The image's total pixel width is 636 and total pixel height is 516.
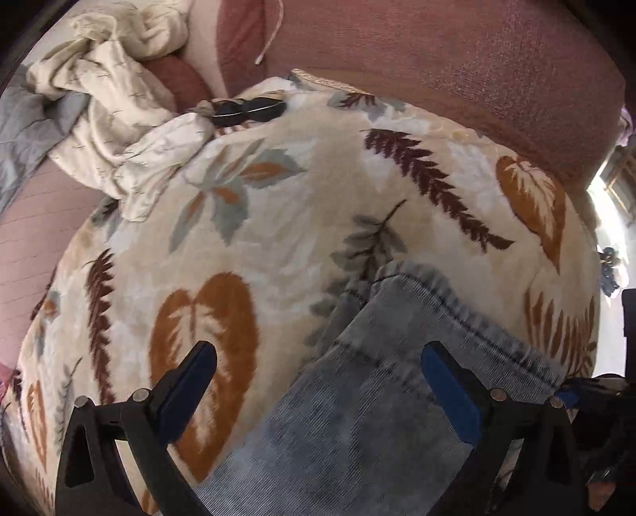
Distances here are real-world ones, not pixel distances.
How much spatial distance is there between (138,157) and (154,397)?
1.085ft

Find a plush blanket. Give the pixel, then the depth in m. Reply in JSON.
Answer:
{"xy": [278, 222], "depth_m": 0.216}

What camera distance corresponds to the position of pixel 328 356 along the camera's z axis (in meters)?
0.129

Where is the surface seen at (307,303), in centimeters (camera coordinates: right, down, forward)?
(-0.8, 2.2, 18.1)

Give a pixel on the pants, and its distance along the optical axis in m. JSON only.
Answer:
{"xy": [358, 417], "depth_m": 0.119}

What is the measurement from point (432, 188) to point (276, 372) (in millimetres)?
223

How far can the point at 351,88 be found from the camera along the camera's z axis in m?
0.321

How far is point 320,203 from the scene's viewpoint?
8.70 inches

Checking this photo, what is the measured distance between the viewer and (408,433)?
114 mm

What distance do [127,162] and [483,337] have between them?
43.1cm

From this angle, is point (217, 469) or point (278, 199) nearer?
point (217, 469)

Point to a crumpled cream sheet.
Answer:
(119,131)

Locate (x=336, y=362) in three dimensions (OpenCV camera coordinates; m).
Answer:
(0.010, 0.048, 0.126)

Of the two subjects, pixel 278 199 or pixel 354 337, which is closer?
pixel 354 337

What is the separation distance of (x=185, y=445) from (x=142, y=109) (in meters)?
0.414

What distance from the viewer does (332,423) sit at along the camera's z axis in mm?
118

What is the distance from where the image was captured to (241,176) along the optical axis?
0.250m

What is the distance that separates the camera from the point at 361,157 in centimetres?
24.6

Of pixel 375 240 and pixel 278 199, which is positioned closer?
pixel 375 240

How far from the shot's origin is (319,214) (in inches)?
8.44
